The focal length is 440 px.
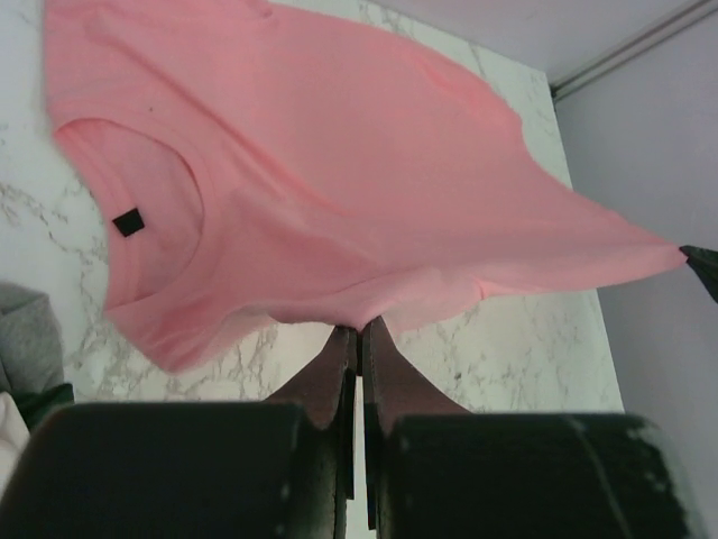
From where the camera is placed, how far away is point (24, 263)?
0.970 feet

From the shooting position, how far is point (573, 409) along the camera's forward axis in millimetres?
615

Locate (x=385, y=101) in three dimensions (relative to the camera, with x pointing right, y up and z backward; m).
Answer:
(0.023, 0.199, -0.516)

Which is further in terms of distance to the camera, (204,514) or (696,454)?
(696,454)

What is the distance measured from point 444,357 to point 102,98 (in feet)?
1.34

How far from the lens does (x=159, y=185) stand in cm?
35.6

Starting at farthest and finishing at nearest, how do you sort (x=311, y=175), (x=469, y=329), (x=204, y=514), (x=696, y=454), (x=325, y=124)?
1. (x=696, y=454)
2. (x=469, y=329)
3. (x=325, y=124)
4. (x=311, y=175)
5. (x=204, y=514)

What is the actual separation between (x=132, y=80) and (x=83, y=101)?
0.04 metres

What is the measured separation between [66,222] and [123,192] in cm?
4.6

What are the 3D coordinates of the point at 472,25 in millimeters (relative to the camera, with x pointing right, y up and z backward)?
(154, 352, -625)

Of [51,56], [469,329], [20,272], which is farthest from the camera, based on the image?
[469,329]

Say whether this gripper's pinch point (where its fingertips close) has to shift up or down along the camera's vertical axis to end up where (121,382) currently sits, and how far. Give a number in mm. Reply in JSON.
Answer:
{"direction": "down", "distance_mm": 61}

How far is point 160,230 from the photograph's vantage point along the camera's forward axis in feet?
1.14

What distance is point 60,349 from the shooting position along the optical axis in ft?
0.95

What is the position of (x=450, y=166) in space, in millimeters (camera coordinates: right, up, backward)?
(103, 126, -533)

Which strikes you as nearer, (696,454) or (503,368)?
(503,368)

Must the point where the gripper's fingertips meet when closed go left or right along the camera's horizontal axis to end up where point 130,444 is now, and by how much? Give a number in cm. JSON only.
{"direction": "left", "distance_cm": 1.6}

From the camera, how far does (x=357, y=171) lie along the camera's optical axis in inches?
18.32

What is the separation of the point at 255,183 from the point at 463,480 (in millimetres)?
390

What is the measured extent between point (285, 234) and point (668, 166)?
0.65 metres

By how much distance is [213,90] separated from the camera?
399mm

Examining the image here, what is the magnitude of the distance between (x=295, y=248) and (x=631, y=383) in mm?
674

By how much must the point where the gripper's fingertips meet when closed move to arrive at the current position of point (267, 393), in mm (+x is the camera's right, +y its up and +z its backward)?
(-81, -85, -223)

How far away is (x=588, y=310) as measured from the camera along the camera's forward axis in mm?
693

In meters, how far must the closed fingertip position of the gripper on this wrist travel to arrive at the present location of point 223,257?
0.24

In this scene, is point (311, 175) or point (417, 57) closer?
point (311, 175)

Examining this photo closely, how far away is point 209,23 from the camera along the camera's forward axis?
1.367ft
